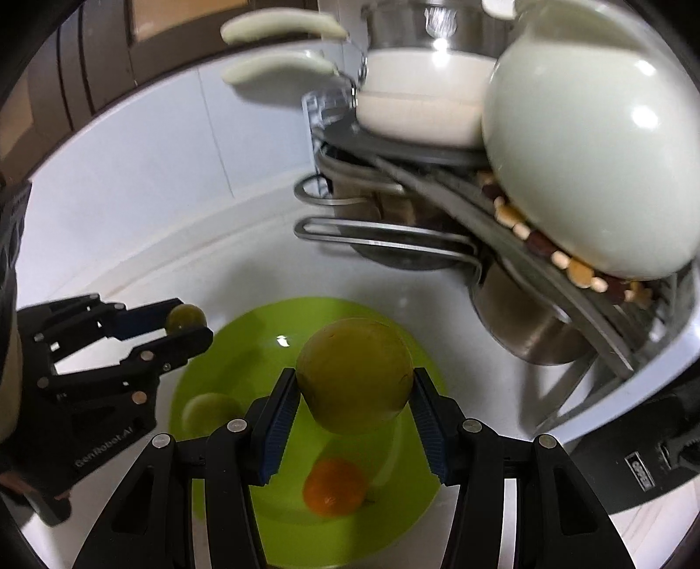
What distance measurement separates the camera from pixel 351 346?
98mm

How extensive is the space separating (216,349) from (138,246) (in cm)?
23.8

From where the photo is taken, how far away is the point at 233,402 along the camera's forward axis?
168 millimetres

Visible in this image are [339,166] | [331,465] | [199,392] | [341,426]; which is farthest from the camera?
[339,166]

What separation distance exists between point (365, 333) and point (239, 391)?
0.158m

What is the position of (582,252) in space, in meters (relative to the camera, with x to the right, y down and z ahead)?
(0.109, -0.023, 0.093)

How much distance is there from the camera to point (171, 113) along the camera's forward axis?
0.689 ft

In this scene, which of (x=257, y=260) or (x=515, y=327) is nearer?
(x=515, y=327)

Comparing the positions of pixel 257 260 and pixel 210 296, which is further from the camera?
pixel 257 260

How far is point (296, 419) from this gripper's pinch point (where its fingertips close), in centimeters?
9.2

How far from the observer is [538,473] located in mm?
47

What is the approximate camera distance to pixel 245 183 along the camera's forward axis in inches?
13.10

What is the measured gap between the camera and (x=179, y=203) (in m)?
0.300

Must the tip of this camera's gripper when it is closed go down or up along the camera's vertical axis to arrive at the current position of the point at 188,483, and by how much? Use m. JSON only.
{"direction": "down", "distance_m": 0.018}

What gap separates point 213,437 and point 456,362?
201 millimetres

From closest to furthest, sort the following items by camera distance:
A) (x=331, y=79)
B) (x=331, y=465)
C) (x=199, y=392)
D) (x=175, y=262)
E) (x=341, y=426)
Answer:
(x=341, y=426) → (x=331, y=465) → (x=199, y=392) → (x=331, y=79) → (x=175, y=262)

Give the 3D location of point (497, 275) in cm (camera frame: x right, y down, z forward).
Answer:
(11.5, -2.1, 19.4)

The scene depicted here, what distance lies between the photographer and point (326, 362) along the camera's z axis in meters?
0.096

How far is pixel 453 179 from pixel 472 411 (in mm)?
174

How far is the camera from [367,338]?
0.100 m

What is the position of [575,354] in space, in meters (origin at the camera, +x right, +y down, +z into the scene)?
(0.198, 0.048, 0.178)

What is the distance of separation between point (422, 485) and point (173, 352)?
169 mm

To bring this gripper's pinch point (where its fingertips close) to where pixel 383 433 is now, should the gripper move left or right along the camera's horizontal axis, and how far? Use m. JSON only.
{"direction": "right", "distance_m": 0.021}

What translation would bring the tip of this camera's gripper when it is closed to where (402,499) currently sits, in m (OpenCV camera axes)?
(0.030, 0.091, 0.008)

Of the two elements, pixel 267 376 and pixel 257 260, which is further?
pixel 257 260

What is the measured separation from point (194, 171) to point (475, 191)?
33.3 centimetres

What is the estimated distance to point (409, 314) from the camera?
0.827 ft
